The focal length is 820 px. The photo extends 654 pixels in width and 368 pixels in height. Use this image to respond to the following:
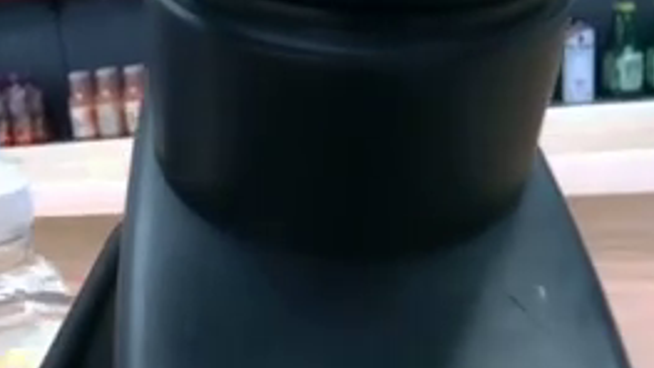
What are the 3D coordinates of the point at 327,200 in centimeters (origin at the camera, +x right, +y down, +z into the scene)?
(0.0, 0.1, 6.1)

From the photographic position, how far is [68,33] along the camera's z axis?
195.9 centimetres

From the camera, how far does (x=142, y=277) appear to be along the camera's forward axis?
0.200 feet

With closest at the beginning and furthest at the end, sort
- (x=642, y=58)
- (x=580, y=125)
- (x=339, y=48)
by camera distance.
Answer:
(x=339, y=48) < (x=580, y=125) < (x=642, y=58)

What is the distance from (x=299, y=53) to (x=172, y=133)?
0.015 metres

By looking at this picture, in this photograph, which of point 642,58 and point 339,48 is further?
point 642,58

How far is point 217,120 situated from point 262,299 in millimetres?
14

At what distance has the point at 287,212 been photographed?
0.062m

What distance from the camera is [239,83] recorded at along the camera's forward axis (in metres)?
0.058

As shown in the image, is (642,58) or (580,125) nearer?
(580,125)

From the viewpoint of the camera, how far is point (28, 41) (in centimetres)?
197.8

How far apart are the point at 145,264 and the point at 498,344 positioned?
0.088 feet

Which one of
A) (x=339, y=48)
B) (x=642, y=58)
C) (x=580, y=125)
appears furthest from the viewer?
(x=642, y=58)

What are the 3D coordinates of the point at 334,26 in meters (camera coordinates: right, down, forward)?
(0.000, -0.010, 0.056)

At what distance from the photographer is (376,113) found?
0.058 metres

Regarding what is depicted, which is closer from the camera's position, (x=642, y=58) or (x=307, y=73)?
(x=307, y=73)

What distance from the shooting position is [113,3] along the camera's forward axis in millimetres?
1929

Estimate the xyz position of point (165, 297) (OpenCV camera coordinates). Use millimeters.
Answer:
(-12, 8, 59)

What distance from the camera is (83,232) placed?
52.0cm

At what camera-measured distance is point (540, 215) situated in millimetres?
70

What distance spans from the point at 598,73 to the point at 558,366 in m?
1.819

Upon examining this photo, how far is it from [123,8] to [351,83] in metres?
1.979
